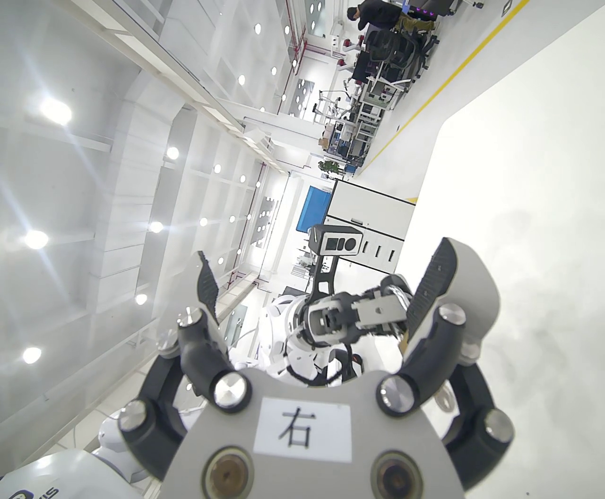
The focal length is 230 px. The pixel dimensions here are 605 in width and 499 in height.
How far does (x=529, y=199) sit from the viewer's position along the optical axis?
257 mm

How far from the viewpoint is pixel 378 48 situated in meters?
3.782

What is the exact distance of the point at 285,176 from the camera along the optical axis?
6582mm

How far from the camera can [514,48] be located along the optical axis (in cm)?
142.0

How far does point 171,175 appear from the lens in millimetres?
3857

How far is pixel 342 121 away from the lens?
563.9cm

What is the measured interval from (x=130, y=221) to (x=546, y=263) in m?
4.293

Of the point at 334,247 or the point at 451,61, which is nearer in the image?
the point at 334,247

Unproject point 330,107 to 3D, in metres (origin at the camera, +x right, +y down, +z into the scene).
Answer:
(0.592, -3.354, 5.875)

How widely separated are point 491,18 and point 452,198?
2.680 meters

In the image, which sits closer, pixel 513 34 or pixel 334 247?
pixel 334 247

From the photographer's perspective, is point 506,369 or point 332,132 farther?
point 332,132

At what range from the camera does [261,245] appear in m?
6.588

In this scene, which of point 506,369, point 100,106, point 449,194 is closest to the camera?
point 506,369

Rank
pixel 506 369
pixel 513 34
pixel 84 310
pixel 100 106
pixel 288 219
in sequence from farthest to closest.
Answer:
pixel 288 219, pixel 84 310, pixel 100 106, pixel 513 34, pixel 506 369

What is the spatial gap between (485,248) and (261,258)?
21.331 ft

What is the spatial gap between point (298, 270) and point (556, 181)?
6.413 metres

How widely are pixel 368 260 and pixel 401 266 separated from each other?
5.457 feet

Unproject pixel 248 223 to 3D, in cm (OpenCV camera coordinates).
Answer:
(-171.5, -36.3, 660.4)

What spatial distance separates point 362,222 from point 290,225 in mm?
4528

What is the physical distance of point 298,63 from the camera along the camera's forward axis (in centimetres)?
623.4

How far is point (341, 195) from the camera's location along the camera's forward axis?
206.8cm

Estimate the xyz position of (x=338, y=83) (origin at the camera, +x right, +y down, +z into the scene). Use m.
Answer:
(0.839, -4.101, 6.050)
